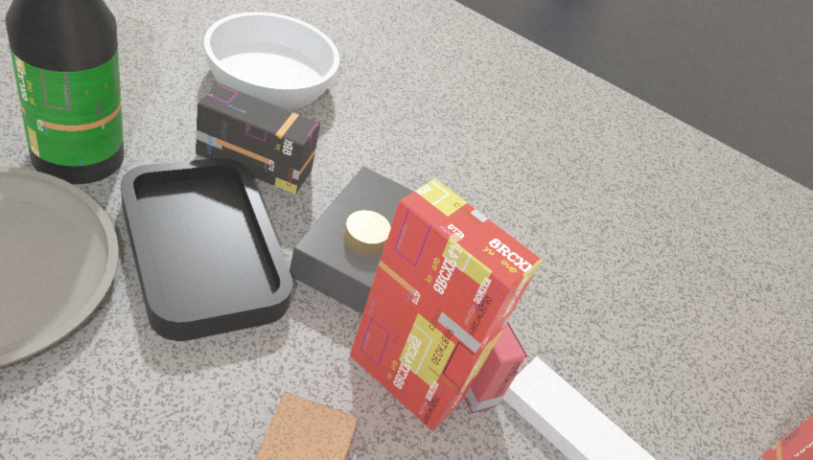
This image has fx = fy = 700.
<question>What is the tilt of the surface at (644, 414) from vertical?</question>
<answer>90 degrees</answer>
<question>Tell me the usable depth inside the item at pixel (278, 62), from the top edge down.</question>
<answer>0.8 inches</answer>
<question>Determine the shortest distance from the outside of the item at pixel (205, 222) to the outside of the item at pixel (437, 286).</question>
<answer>1.7 inches</answer>
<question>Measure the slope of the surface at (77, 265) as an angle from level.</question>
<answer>0 degrees</answer>
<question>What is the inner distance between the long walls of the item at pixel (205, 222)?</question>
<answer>2.5 inches</answer>
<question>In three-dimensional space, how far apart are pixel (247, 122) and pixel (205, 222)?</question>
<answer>2.7 inches</answer>
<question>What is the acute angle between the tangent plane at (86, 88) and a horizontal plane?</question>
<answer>90 degrees</answer>
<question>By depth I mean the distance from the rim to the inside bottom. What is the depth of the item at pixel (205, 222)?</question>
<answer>0.4 inches</answer>
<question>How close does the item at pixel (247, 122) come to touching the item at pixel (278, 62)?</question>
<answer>1.2 inches</answer>
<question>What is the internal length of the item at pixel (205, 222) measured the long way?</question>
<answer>4.1 inches</answer>
